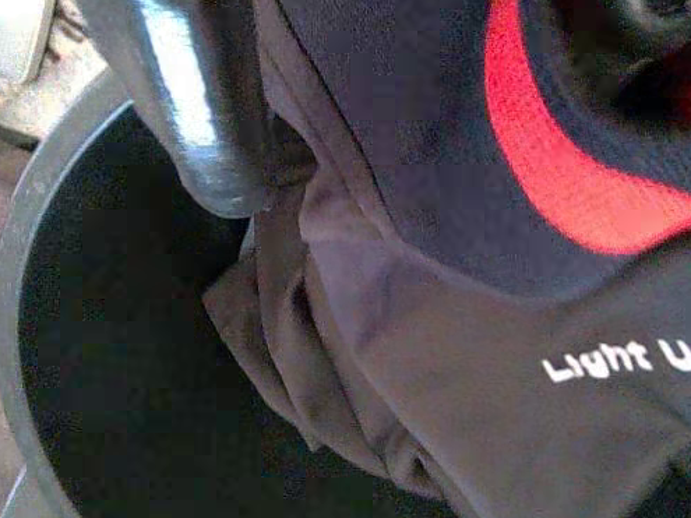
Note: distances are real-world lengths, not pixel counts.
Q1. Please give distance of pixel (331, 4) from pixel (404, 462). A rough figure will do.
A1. 7 inches

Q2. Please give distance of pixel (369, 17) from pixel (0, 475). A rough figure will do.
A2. 27 inches

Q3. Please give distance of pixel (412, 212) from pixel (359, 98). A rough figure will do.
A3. 1 inch

